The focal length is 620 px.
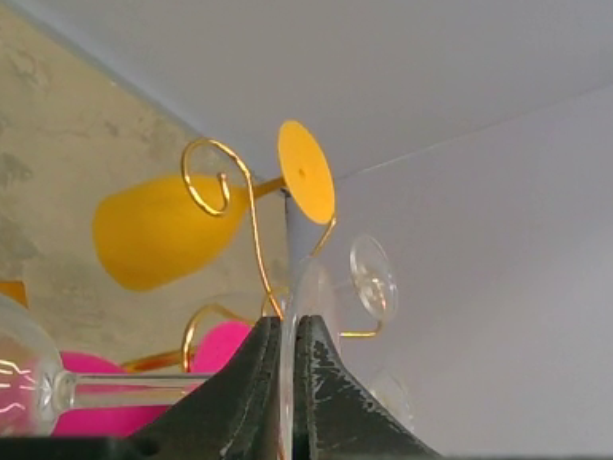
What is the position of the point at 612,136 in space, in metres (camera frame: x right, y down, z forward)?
(0.456, -0.140, 0.904)

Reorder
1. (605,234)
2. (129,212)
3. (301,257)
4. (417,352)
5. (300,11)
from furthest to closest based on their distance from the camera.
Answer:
1. (301,257)
2. (417,352)
3. (605,234)
4. (300,11)
5. (129,212)

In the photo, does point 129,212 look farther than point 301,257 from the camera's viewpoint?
No

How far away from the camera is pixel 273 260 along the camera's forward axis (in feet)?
3.39

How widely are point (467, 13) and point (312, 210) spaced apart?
1.613ft

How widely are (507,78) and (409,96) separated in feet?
0.48

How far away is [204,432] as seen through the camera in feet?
0.26

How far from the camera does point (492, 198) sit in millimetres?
970

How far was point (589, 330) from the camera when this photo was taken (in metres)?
0.83

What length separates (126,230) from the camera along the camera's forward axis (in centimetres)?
45.3

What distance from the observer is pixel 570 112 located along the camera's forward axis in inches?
37.33

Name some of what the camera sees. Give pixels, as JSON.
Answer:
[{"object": "stem", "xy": [134, 387]}]

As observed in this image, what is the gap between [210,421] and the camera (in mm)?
84

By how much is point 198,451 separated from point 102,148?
731mm

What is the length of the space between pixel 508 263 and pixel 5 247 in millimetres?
676

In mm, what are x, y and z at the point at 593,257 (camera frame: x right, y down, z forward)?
(407, 39, 863)

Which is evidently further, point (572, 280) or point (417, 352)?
point (417, 352)

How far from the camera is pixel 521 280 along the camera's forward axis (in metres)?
0.91
